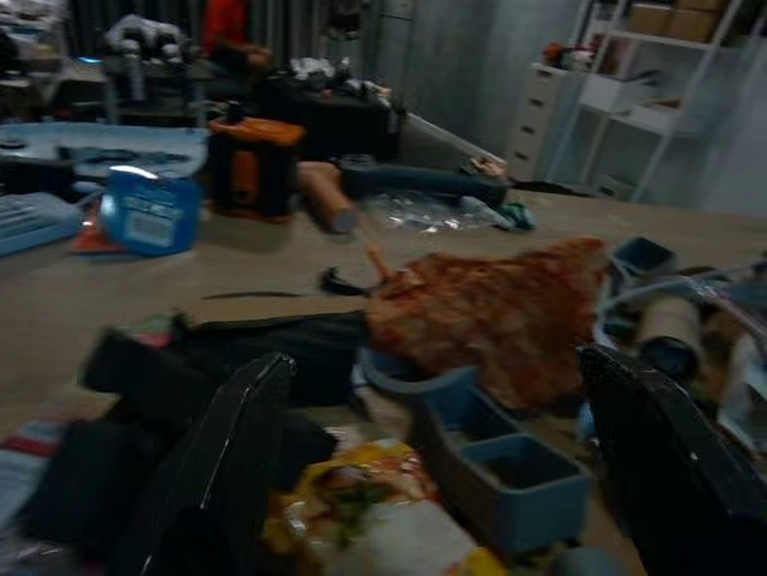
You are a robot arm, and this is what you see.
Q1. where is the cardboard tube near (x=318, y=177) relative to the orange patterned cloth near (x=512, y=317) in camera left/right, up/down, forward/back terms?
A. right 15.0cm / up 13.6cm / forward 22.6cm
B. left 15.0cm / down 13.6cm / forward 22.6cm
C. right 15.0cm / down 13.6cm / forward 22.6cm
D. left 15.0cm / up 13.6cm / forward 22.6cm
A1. D. left 15.0cm / up 13.6cm / forward 22.6cm

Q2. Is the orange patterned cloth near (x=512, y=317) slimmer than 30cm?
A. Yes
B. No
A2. A. Yes

